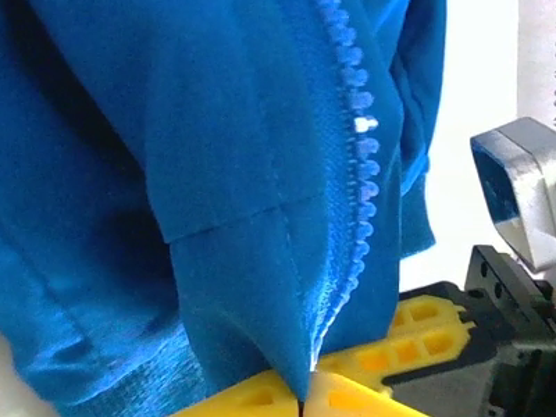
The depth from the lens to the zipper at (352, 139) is 9 centimetres.
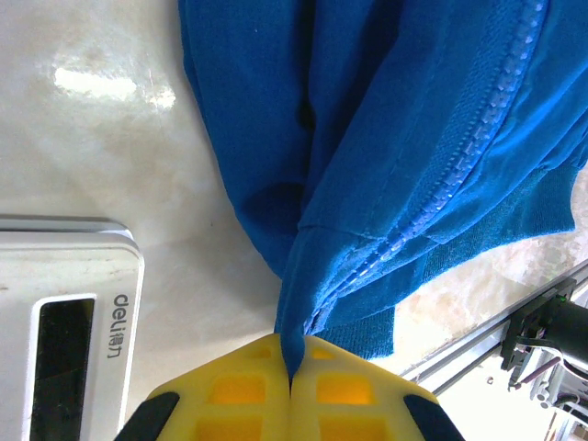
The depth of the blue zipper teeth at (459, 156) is 9 centimetres.
